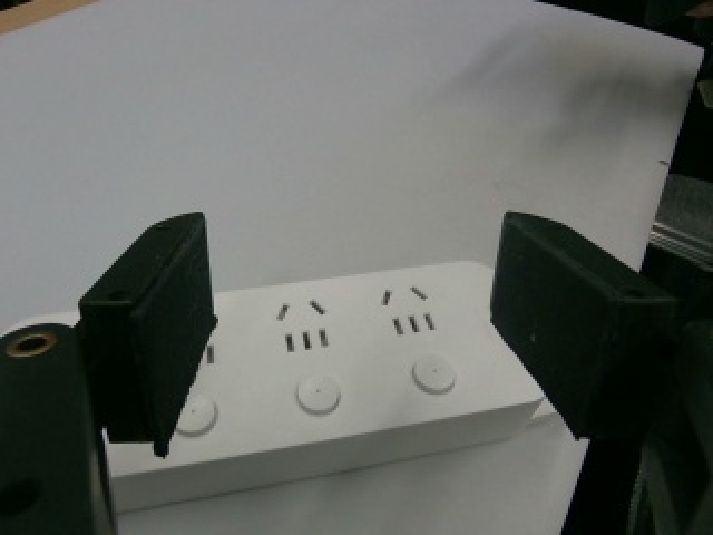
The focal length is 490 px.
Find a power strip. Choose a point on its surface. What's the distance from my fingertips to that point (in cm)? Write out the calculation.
Where the fingertips would meet: pixel (364, 276), depth: about 11.2 cm
Power strip: pixel (362, 373), depth: about 17.5 cm
Ahead = object depth - fingertip depth = 17.5 - 11.2 = 6.3 cm
Right of the fingertips: about 0.5 cm
Down from the fingertips: about 3.6 cm
Straight-line distance = sqrt(ahead^2 + right^2 + down^2) = sqrt(6.3^2 + 0.5^2 + 3.6^2) = 7.3 cm
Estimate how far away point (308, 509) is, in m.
0.173
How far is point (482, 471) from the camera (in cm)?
18.3
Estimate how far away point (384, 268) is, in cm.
25.0
